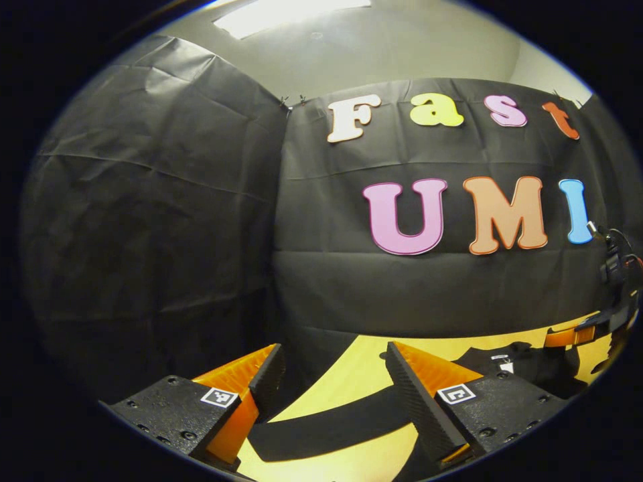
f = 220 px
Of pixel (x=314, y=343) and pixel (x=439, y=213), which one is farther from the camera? pixel (x=314, y=343)
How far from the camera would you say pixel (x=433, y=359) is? 9.6 cm
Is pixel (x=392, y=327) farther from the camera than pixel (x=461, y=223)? yes
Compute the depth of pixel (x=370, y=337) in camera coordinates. 67.2 cm
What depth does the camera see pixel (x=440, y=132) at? 63.9 cm
